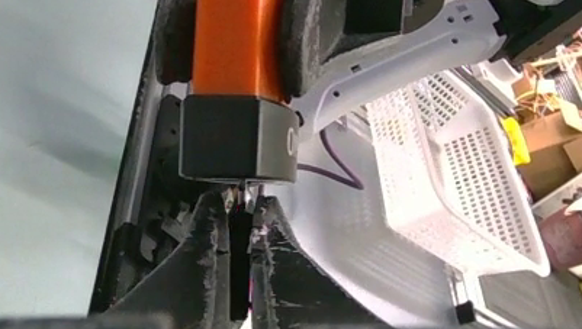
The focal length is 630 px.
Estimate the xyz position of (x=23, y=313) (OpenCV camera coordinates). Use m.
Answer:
(-0.186, 0.103, 0.428)

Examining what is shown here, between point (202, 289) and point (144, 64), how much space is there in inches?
23.60

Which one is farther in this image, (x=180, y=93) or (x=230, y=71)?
(x=180, y=93)

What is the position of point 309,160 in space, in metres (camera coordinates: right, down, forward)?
(0.022, -0.007, 0.792)

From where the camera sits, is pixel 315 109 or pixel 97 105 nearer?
pixel 315 109

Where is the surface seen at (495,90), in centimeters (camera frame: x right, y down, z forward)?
(45.7, -16.9, 142.6)

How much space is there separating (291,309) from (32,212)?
0.439 m

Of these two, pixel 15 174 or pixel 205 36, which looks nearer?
pixel 205 36

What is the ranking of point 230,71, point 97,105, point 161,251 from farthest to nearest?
point 97,105, point 161,251, point 230,71

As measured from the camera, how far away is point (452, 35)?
0.505 m

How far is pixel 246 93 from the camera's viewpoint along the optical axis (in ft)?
0.385

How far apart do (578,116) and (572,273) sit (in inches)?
36.45

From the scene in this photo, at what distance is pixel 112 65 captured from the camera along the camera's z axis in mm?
618

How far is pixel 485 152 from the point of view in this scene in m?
1.049

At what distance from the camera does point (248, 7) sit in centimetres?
12.0

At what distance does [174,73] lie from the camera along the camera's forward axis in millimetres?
134

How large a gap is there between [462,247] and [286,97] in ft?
2.508

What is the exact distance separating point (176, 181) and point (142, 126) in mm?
68

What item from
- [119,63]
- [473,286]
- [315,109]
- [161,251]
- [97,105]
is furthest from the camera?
[473,286]

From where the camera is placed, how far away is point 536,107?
12.908ft

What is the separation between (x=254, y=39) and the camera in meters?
0.119

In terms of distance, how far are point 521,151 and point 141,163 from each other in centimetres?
328.2

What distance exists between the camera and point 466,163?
1.059m
